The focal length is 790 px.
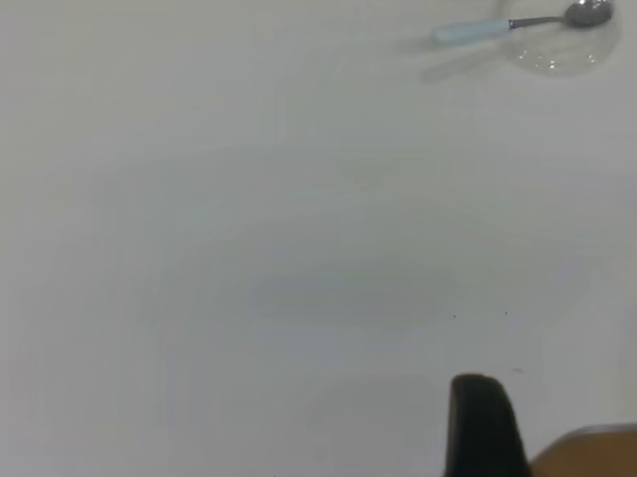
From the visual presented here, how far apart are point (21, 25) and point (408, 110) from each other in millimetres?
293

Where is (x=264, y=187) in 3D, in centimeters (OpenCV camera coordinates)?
(-3.6, -3.4, 52.7)

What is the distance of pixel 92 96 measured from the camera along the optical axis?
0.569 metres

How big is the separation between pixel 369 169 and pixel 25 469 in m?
0.274

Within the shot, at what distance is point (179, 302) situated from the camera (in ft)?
1.617

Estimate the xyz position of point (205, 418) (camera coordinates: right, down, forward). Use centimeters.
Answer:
(-6.5, 10.3, 45.9)

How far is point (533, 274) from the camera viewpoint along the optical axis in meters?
0.484

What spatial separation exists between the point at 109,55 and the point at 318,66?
151 mm

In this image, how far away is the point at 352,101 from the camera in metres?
0.553

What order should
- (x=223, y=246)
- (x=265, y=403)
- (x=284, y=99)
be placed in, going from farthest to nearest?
1. (x=284, y=99)
2. (x=223, y=246)
3. (x=265, y=403)

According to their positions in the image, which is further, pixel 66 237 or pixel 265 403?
pixel 66 237

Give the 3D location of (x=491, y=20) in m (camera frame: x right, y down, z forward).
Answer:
(0.125, -0.158, 0.576)

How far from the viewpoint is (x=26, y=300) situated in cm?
50.1

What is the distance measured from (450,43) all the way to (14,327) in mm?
348

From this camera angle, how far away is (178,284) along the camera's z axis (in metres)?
0.499

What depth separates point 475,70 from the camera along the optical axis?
558 millimetres

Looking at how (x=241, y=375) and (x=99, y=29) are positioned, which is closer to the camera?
(x=241, y=375)

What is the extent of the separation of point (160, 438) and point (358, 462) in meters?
0.113

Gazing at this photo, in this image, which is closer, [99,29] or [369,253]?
[369,253]

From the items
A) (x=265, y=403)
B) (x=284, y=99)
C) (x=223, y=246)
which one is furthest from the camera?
(x=284, y=99)

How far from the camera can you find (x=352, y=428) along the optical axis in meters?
0.449

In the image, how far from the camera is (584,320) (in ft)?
1.536

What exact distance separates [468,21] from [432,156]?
0.118 meters
